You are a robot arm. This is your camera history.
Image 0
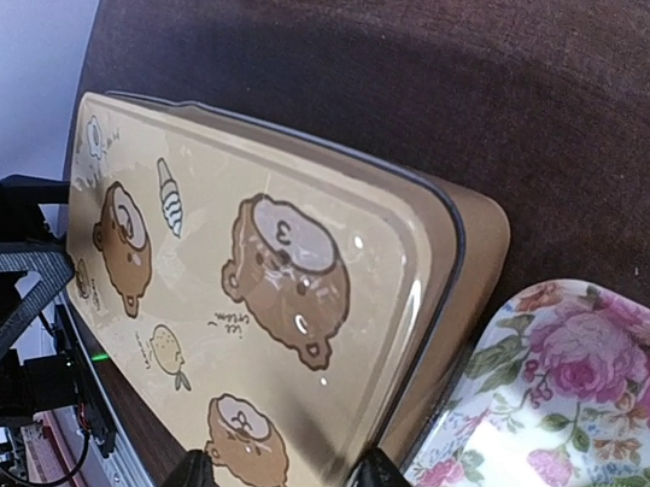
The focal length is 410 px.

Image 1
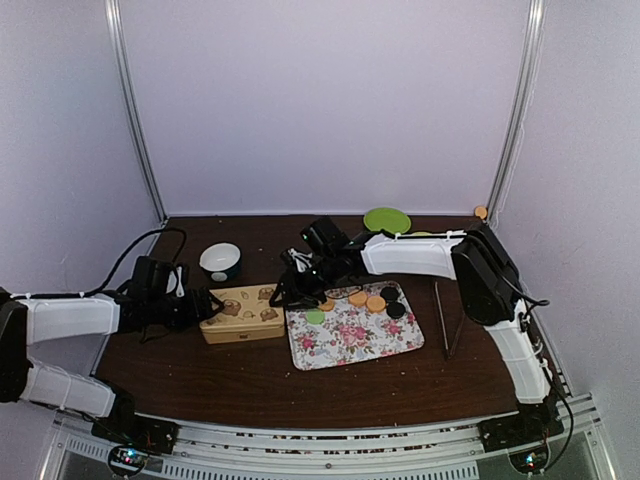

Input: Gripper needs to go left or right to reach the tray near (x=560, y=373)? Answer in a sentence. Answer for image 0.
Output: That's right.
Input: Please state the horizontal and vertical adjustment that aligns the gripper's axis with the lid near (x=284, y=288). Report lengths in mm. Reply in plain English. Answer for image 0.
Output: 0 mm to the left and 41 mm up, then it's aligned.
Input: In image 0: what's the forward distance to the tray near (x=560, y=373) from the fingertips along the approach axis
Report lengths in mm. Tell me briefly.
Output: 7 mm along the approach axis.
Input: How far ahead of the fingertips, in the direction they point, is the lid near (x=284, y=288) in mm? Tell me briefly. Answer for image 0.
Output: 21 mm in the pointing direction.
